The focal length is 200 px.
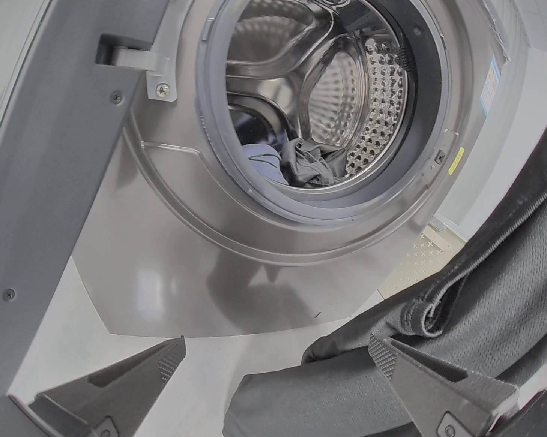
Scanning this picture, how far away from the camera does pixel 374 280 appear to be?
1.373 feet

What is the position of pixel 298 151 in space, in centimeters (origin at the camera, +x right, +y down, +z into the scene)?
(5.1, -13.6, 39.1)

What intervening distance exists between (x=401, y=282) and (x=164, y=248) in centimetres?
71.9

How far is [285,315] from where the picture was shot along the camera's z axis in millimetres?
375

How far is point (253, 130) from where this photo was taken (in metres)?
0.471

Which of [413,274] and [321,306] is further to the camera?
[413,274]

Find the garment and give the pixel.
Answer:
[507,269]

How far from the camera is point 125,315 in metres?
0.246

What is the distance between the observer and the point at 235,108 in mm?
426

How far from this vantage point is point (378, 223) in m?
0.310

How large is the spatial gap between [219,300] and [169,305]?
81 millimetres

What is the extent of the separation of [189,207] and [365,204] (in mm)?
242

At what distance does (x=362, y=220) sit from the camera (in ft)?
0.957

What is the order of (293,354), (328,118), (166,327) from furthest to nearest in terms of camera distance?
(328,118) > (293,354) > (166,327)

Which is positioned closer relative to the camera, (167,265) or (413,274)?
(167,265)

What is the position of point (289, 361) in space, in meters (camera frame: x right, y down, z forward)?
(0.036, 0.317, 0.367)

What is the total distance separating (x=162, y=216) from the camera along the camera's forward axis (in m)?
0.190

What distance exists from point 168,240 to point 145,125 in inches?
4.85
